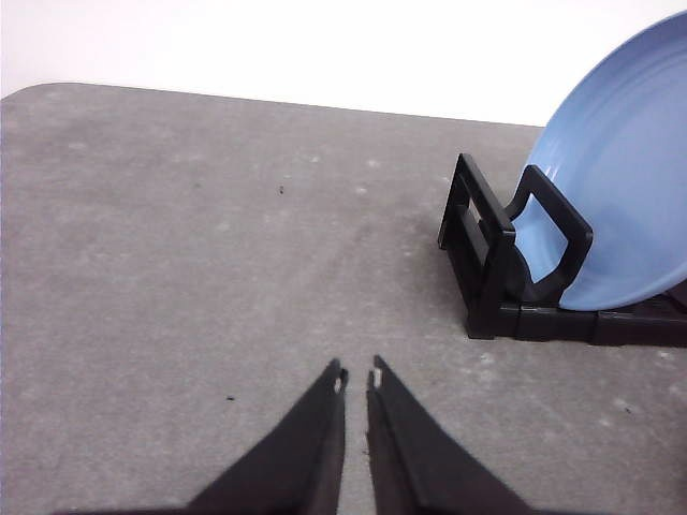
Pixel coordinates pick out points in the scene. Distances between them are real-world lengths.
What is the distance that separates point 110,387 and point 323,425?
0.204 m

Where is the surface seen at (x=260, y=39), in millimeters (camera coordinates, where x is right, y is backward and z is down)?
(-130, -656, -292)

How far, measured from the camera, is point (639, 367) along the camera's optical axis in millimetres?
308

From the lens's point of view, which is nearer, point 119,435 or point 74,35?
point 119,435

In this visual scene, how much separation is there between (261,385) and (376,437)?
0.572 feet

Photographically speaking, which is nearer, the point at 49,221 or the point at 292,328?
the point at 292,328

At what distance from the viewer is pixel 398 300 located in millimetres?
339

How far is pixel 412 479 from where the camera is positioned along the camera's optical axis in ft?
0.245

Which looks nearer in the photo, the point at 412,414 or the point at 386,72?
the point at 412,414

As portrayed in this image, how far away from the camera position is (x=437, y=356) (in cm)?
29.6

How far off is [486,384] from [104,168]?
1.284 feet

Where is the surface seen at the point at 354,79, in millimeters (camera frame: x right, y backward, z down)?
(-4, -688, -249)

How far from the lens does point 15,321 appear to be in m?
0.283

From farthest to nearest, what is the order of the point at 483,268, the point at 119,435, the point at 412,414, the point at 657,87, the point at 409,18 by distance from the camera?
1. the point at 409,18
2. the point at 657,87
3. the point at 483,268
4. the point at 119,435
5. the point at 412,414

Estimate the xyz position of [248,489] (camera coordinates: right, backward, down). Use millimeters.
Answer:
(-16, -72, 34)

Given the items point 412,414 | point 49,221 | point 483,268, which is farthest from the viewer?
point 49,221

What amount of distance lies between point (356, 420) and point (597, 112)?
0.300 meters

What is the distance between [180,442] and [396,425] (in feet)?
0.570

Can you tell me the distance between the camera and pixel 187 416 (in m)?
0.241

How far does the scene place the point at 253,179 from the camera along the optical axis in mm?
476

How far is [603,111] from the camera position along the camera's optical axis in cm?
37.6

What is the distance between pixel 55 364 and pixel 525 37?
662mm

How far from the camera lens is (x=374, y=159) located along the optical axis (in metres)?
0.555
